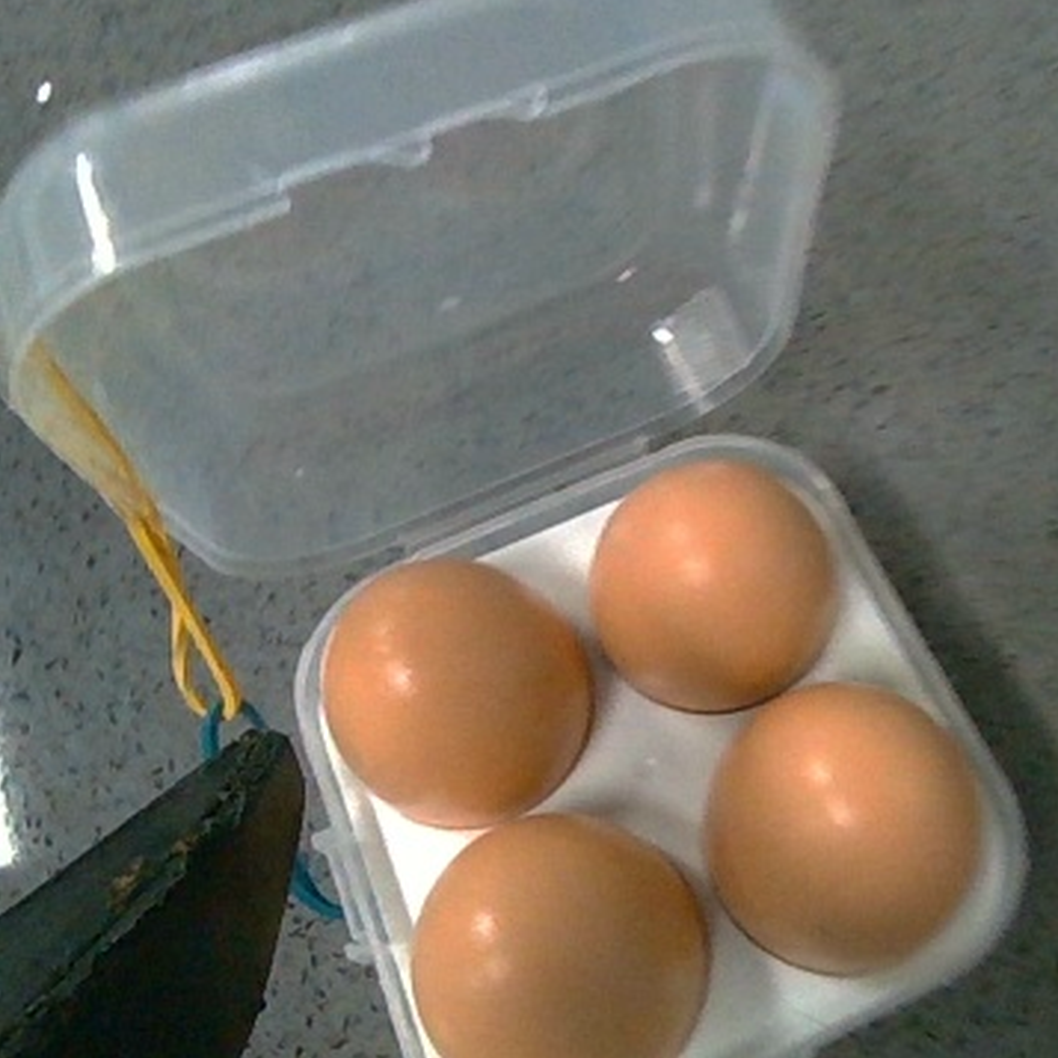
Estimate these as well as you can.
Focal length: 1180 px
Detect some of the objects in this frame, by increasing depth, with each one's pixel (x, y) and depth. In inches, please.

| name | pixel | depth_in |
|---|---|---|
| brown egg | [843, 822] | 6.2 |
| brown egg | [454, 691] | 6.8 |
| brown egg | [715, 588] | 7.0 |

